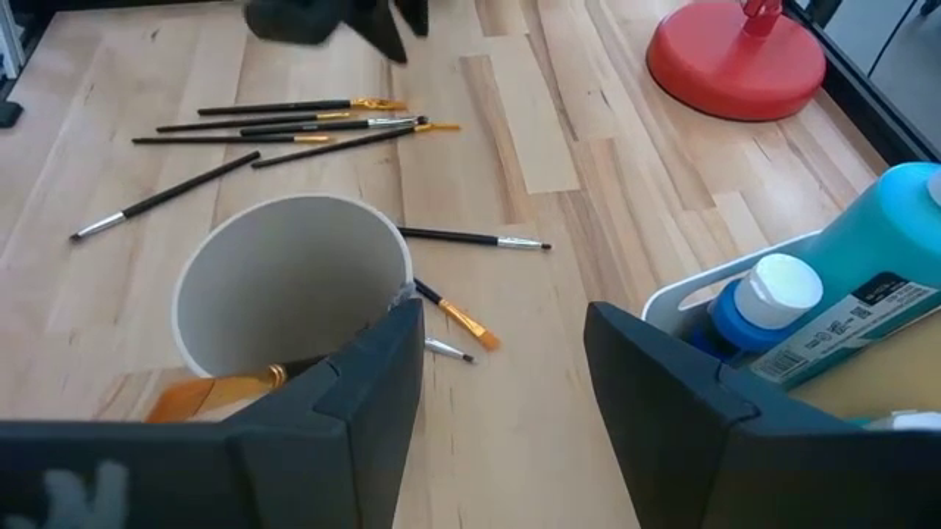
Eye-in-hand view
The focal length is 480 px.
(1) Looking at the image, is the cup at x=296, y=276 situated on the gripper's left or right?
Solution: left
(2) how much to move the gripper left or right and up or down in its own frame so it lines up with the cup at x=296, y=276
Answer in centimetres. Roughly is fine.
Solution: left by 9 cm / down by 3 cm
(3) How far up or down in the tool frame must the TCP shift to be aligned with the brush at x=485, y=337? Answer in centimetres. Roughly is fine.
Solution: down by 9 cm
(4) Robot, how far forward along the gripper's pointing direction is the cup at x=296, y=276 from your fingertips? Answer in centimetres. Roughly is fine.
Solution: approximately 11 cm
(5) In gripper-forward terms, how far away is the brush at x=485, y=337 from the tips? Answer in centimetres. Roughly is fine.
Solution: approximately 16 cm
